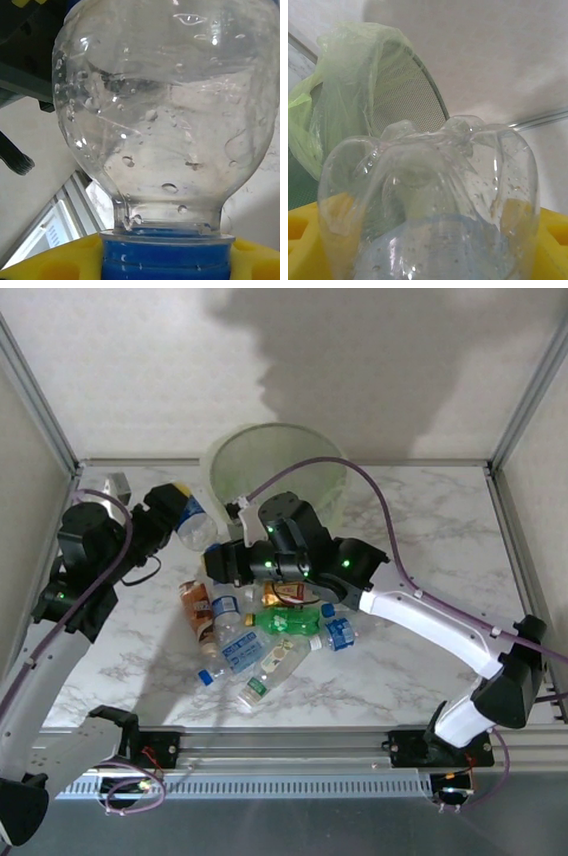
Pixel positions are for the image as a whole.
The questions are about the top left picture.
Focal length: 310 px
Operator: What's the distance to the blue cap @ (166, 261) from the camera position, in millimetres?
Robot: 67 millimetres
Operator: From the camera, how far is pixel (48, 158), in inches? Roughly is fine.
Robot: 25 inches
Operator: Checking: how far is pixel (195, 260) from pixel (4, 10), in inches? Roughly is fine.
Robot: 3 inches
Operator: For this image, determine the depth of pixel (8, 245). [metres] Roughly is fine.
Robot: 0.71 metres
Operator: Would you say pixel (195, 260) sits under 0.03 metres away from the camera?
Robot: no
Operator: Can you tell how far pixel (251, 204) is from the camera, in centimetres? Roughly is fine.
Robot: 40 centimetres
